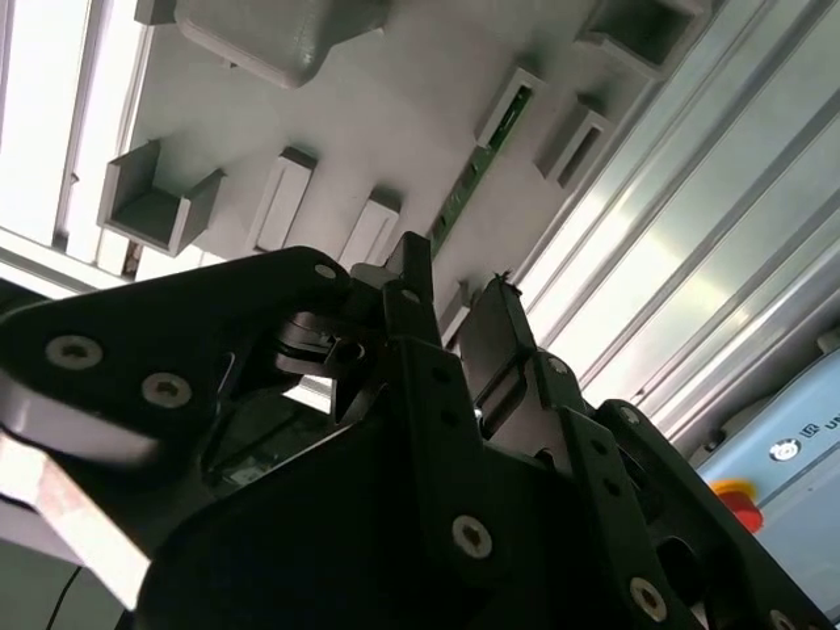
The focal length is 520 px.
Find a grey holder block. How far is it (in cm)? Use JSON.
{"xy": [159, 219], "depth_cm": 25.4}
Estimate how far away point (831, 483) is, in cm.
32.3
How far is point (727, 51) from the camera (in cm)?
23.0
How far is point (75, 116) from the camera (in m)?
0.26
